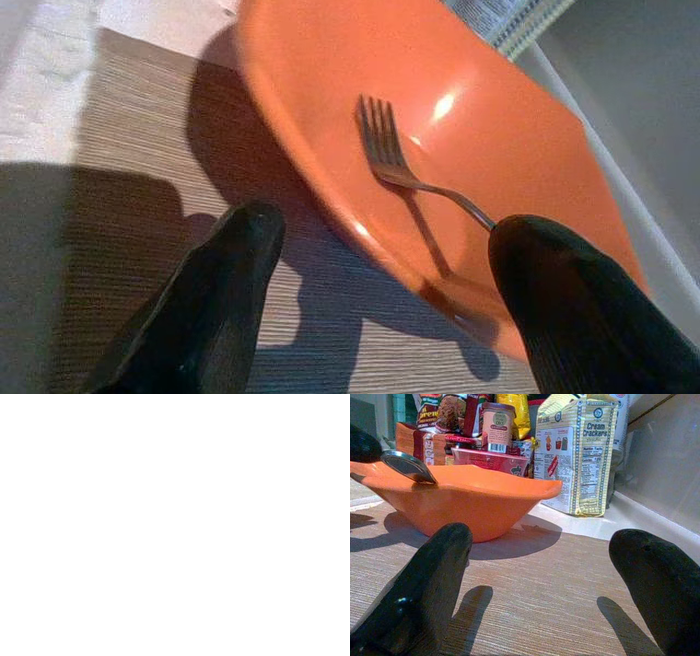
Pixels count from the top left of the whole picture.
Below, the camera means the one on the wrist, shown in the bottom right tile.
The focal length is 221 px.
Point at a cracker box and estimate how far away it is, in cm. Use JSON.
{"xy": [582, 454], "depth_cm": 33.1}
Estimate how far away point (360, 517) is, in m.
0.228
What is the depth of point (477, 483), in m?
0.278
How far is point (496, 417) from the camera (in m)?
0.352
